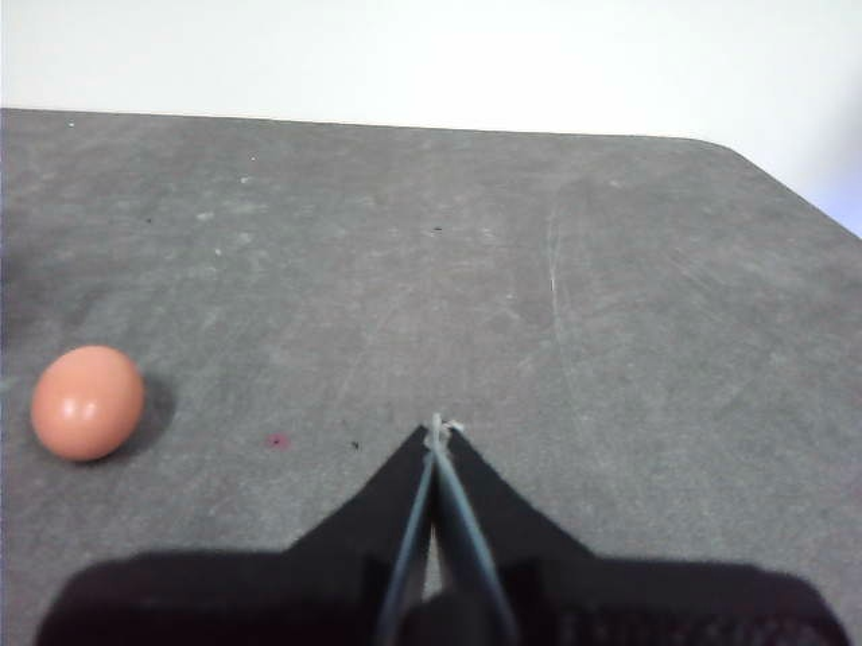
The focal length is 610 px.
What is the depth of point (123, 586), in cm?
5.3
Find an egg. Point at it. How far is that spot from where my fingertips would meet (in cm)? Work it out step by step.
Where the fingertips would meet: at (441, 438), depth ≈ 13.4 cm
Egg: at (88, 401), depth ≈ 25.6 cm
Ahead = object depth − fingertip depth = 25.6 − 13.4 = 12.2 cm
Right of the fingertips ≈ -14.8 cm
Down from the fingertips ≈ 0.8 cm
Distance = √(ahead² + right² + down²) = √(12.2² + (-14.8)² + 0.8²) = 19.2 cm
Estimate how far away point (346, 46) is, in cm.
66.9
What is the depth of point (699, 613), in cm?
5.3
